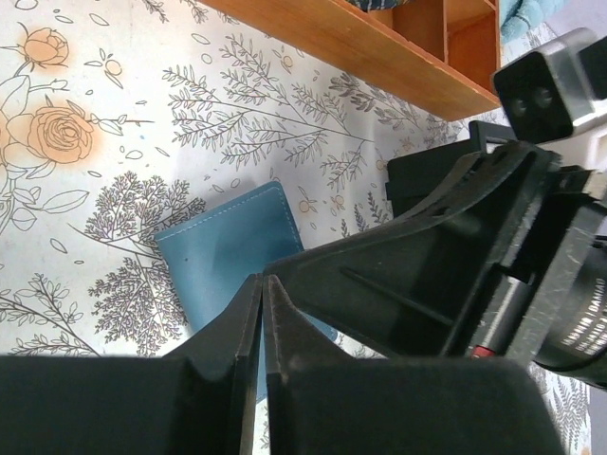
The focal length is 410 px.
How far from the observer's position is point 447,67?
1.012ft

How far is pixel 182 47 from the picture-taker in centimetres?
22.0

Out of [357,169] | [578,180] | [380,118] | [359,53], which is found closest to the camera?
[578,180]

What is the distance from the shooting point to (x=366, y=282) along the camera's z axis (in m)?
0.174

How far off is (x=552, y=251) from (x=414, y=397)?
150 mm

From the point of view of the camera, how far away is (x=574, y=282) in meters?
0.164

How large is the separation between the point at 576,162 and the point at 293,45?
7.11 inches

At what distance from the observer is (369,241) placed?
6.83 inches

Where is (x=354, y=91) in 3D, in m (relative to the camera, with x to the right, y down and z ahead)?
(0.037, -0.103, 0.313)

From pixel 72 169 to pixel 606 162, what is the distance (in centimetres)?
22.6

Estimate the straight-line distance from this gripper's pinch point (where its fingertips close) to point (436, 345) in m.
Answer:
0.076

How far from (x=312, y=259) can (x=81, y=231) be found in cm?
10.6

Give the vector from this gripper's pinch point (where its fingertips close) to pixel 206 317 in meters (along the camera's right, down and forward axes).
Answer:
(-0.034, 0.024, 0.051)

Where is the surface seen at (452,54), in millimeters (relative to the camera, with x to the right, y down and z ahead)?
(134, -157, 381)

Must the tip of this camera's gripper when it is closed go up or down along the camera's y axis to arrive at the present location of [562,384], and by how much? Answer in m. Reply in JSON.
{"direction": "down", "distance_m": 0.176}

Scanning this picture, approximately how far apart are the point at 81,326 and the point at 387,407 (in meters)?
0.181

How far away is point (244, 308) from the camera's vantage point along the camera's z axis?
0.346 feet

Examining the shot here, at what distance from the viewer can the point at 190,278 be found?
0.196 m

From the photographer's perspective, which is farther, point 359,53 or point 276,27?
point 359,53

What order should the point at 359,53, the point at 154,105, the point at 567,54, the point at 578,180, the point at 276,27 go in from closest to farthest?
the point at 578,180 → the point at 567,54 → the point at 154,105 → the point at 276,27 → the point at 359,53

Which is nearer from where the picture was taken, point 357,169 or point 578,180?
point 578,180

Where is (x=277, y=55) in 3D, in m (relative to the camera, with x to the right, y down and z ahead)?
(-0.018, -0.112, 0.265)

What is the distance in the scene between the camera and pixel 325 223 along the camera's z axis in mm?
281

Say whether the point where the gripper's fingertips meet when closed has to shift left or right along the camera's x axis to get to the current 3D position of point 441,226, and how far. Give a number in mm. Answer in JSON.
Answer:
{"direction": "right", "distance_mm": 71}

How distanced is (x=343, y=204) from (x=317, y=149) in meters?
0.044

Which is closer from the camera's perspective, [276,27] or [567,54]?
[567,54]

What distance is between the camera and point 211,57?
0.232m
